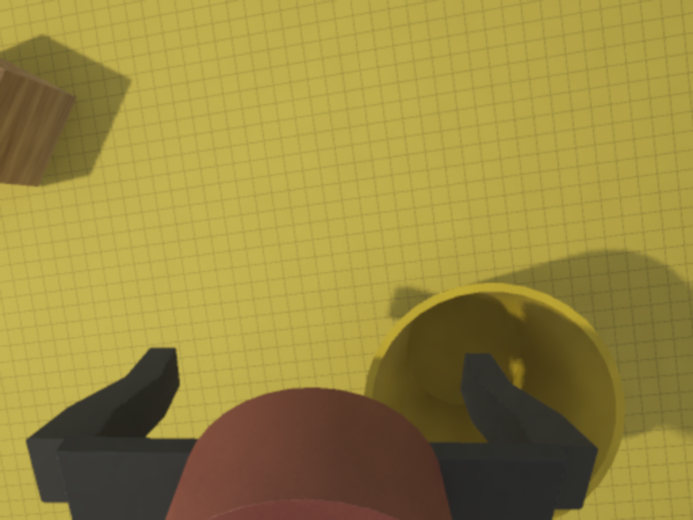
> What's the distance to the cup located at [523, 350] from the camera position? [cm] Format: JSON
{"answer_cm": 26.4}
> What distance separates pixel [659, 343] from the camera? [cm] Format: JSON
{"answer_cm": 26.4}
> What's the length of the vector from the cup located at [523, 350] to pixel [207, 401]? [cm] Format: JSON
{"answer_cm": 17.3}
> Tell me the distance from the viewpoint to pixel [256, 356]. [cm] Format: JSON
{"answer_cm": 28.7}
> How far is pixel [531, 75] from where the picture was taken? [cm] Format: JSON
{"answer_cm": 26.1}
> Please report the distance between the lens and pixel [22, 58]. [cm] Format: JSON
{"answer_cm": 28.8}
